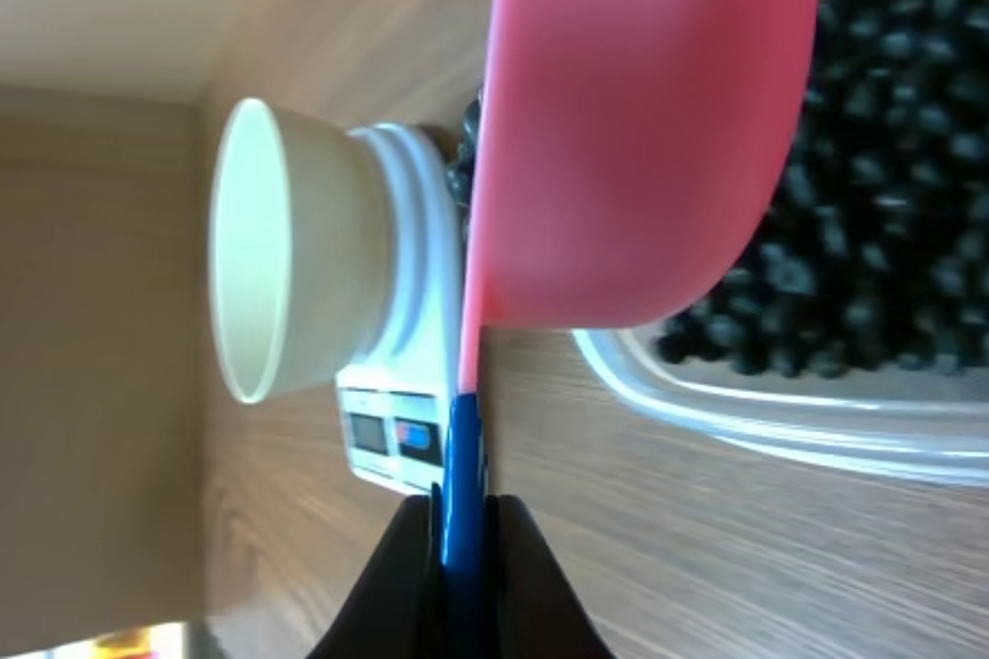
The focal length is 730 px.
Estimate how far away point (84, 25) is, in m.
0.847
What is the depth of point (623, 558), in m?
0.289
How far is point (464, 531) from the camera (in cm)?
7.7
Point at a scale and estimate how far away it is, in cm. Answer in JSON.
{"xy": [396, 378], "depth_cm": 41.9}
